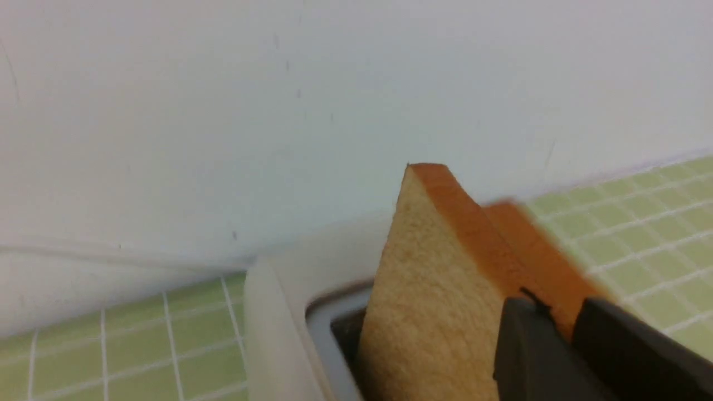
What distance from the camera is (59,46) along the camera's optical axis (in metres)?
0.297

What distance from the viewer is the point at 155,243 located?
0.411 metres

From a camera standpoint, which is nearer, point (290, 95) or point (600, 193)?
point (290, 95)

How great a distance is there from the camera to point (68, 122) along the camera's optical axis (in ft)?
1.069

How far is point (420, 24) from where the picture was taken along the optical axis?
389 mm

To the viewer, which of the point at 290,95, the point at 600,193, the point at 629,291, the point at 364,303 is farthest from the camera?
the point at 600,193

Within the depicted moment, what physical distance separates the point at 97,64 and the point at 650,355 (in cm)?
32.8

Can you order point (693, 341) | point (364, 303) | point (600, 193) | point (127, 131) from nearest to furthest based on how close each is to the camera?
1. point (364, 303)
2. point (127, 131)
3. point (693, 341)
4. point (600, 193)

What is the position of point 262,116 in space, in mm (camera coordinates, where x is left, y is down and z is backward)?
(74, -68, -382)

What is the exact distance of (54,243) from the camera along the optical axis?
0.374 m

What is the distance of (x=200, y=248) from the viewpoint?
0.432 m

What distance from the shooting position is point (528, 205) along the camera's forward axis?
57.4 cm

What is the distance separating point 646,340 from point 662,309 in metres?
0.432

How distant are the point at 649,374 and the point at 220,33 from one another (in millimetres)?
316

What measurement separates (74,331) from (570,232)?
0.475 m

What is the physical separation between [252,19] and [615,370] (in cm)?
30.9

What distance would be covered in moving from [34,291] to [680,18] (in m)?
0.640

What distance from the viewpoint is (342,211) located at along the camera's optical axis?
1.575ft

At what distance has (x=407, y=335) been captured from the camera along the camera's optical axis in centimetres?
16.9

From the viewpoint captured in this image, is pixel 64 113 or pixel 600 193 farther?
pixel 600 193

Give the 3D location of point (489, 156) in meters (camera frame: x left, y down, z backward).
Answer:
(-0.133, -0.051, -0.517)

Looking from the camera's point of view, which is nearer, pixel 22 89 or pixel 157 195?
pixel 22 89

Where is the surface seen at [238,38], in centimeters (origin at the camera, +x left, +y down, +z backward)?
(8.1, -11.3, -33.8)
